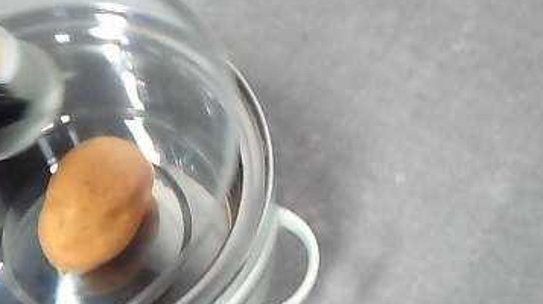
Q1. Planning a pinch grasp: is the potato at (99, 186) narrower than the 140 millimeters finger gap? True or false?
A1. True

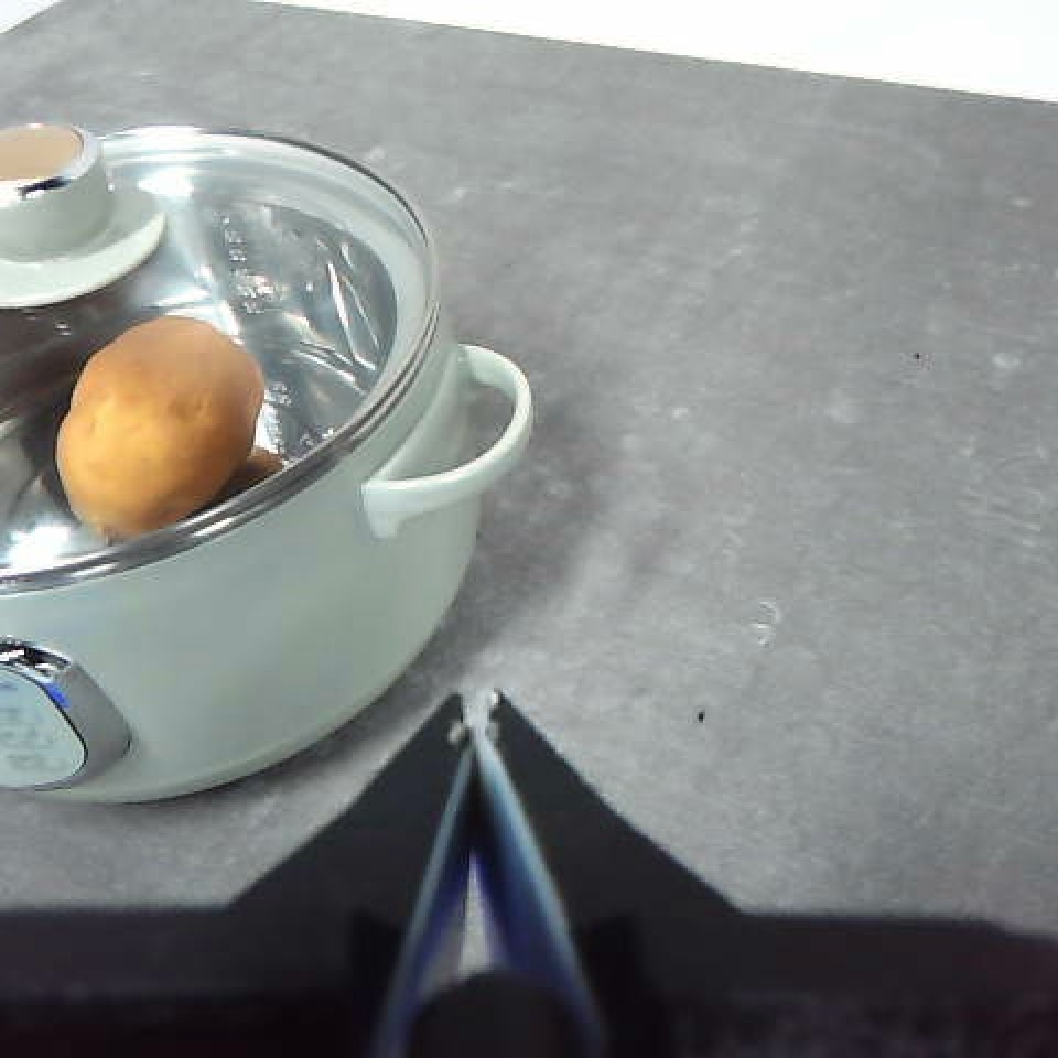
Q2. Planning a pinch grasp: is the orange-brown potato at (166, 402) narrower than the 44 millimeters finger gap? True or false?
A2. False

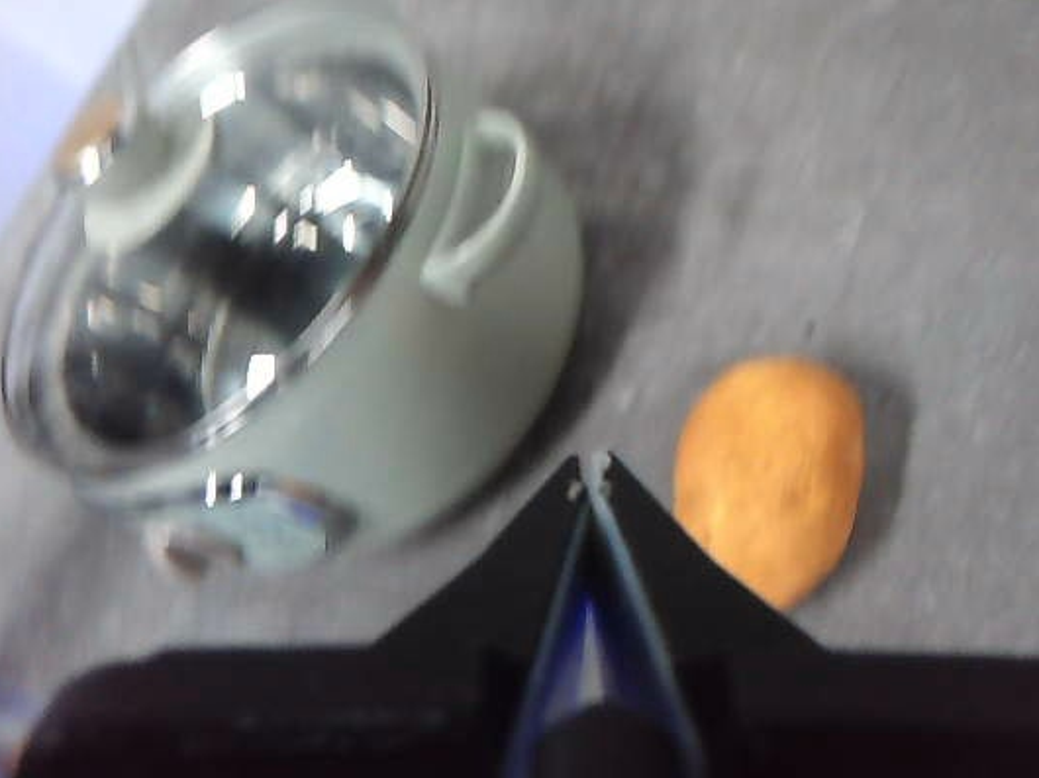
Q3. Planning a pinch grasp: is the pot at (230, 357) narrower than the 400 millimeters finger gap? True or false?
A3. True

